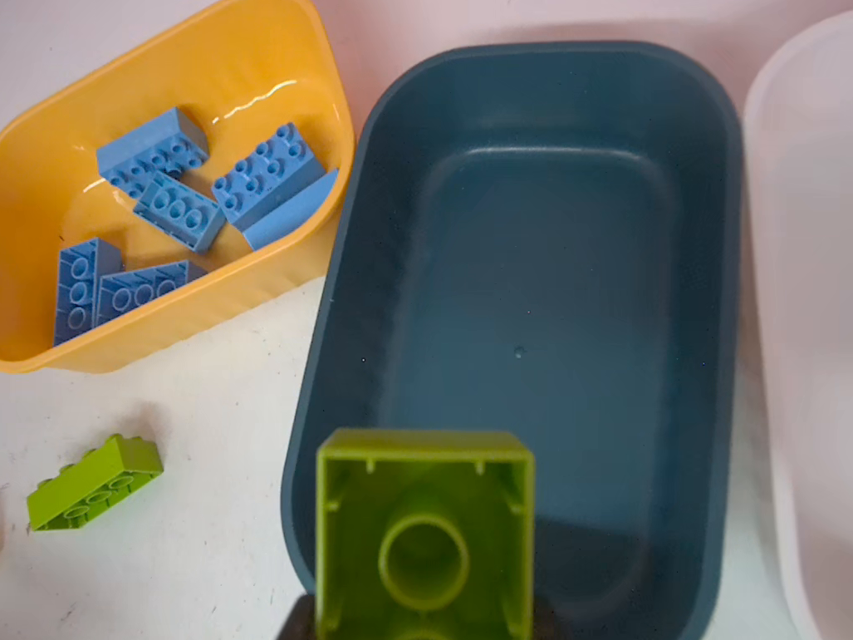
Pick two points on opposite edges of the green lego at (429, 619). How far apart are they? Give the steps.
Actual span ≈ 3.0 cm
Edge pixels: (317, 618), (531, 621)
Apparent span = √((531 - 317)² + (621 - 618)²) = 214 px
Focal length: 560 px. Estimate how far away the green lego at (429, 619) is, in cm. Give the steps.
Distance from the camera = focal length · actual span / apparent span = 560 · 3.0 / 214 = 7.9 cm
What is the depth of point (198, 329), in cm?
33.2
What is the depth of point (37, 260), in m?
0.370
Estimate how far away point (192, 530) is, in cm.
31.2
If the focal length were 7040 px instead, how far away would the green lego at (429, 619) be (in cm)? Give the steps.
Distance from the camera = focal length · actual span / apparent span = 7040 · 3.0 / 214 = 98.7 cm
